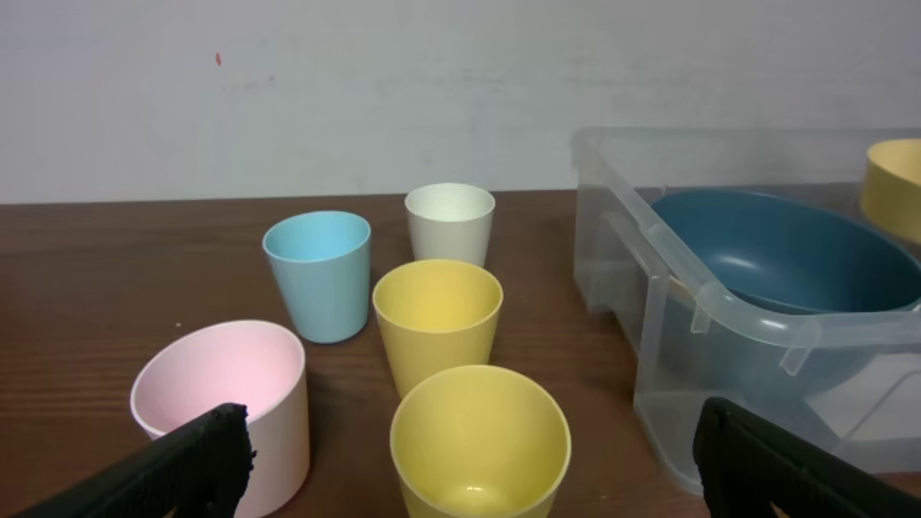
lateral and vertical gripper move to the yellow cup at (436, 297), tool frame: 2 cm left; 9 cm down
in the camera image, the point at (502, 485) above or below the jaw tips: below
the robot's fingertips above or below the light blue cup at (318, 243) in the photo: below
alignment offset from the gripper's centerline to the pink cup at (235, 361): 13 cm left; 9 cm down
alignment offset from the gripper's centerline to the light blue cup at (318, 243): 11 cm left; 8 cm down
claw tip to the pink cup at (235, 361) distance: 21 cm
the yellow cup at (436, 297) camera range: 32 cm
